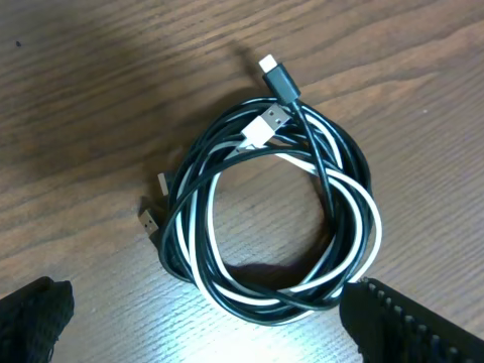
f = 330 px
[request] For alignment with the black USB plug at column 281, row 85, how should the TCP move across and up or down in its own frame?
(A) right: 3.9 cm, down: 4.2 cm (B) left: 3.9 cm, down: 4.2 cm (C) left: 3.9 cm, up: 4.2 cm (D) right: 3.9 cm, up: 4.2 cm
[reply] (D)
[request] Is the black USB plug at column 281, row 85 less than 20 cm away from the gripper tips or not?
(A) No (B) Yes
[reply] (B)
